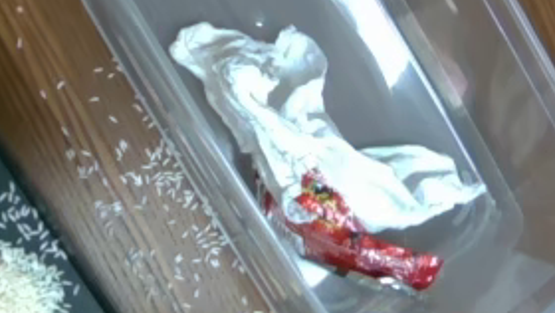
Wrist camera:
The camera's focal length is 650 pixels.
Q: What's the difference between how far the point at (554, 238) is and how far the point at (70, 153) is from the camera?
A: 6.8 centimetres
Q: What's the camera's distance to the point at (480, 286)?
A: 46.0 centimetres
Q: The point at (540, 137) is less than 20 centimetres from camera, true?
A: nope
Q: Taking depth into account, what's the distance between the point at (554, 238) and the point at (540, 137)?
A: 7.4 centimetres
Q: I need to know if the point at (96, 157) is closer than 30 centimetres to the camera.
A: nope
